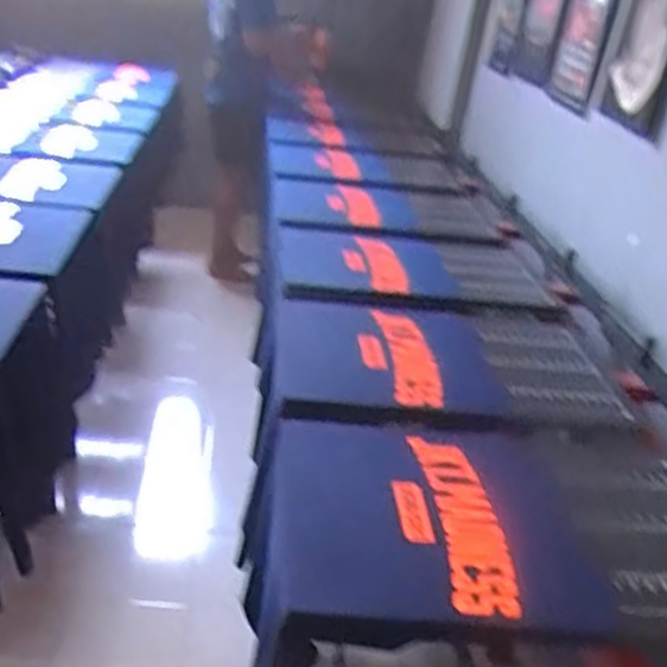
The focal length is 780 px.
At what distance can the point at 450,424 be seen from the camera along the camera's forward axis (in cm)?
118.1

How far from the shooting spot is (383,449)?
3.487 ft

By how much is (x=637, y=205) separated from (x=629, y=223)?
37 mm

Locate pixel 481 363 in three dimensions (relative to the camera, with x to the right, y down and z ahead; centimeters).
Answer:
(24.7, 5.8, 135.3)

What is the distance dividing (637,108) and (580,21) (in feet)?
1.40

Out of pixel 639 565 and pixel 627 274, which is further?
pixel 627 274

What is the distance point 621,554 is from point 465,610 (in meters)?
0.23

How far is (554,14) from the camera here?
2.25 m

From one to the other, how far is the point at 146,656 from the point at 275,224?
120.9 cm

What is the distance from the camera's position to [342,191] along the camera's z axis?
7.129 ft

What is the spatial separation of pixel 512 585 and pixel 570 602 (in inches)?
2.51

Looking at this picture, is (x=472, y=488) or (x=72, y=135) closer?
(x=472, y=488)

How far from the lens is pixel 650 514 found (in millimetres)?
1003

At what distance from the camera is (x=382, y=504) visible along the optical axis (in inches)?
37.97

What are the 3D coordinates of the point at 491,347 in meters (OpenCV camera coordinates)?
(0.287, 0.033, 1.474)

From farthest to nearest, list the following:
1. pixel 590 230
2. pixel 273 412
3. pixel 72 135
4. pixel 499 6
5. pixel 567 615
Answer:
pixel 499 6 > pixel 72 135 > pixel 590 230 > pixel 273 412 > pixel 567 615

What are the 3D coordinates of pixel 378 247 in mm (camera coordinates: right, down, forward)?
(88, -168, 1690)

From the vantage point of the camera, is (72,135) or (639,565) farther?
(72,135)

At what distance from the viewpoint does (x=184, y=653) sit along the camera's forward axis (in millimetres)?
1732

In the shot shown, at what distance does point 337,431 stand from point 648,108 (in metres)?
1.02

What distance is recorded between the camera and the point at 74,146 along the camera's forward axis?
237.1 centimetres

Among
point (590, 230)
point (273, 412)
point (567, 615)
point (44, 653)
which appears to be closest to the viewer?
point (567, 615)

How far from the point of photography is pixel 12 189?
2.11 m
